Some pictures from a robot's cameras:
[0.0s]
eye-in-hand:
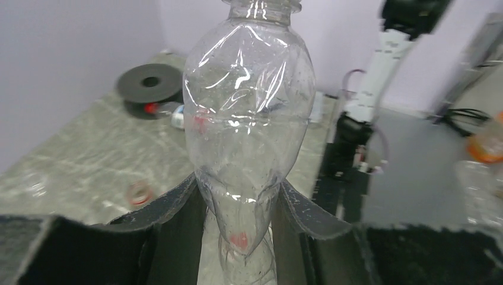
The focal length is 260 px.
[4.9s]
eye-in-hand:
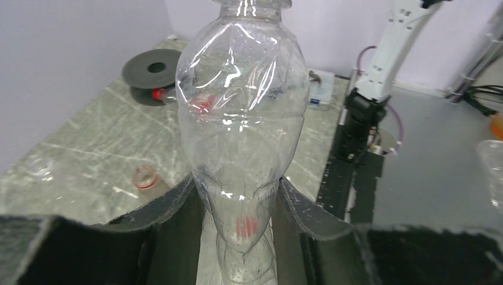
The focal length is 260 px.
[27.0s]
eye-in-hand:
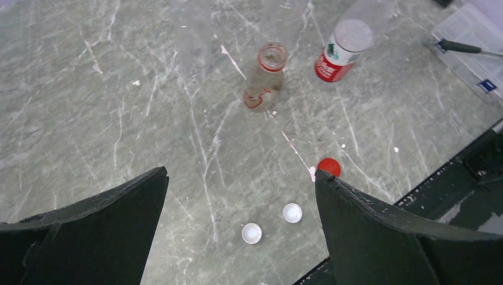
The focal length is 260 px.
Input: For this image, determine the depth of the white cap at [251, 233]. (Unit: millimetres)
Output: roughly 401 millimetres
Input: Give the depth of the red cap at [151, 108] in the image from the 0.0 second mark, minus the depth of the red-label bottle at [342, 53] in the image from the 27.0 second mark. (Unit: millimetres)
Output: 332 millimetres
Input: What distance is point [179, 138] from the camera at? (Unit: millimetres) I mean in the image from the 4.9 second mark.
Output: roughly 670 millimetres
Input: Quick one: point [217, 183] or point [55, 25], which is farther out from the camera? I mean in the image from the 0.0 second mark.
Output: point [55, 25]
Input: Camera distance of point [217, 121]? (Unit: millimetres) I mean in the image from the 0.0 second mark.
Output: roughly 88 millimetres
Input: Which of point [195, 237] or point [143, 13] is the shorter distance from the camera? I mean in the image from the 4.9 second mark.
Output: point [195, 237]
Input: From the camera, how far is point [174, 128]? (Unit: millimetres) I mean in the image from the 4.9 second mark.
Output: roughly 691 millimetres
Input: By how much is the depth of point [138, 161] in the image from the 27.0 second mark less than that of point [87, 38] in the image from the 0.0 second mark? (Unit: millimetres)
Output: 291 millimetres
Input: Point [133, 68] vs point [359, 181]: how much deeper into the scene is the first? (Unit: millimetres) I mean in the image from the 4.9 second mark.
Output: roughly 175 millimetres
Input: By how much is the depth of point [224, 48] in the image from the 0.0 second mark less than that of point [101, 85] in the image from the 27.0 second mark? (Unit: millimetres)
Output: 370 millimetres
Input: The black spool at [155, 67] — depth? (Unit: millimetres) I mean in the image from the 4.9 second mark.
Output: roughly 779 millimetres
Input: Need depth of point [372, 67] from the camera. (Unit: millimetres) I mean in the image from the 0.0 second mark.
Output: roughly 498 millimetres
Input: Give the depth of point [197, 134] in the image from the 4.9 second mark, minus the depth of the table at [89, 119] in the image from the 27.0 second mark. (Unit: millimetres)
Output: -344 millimetres
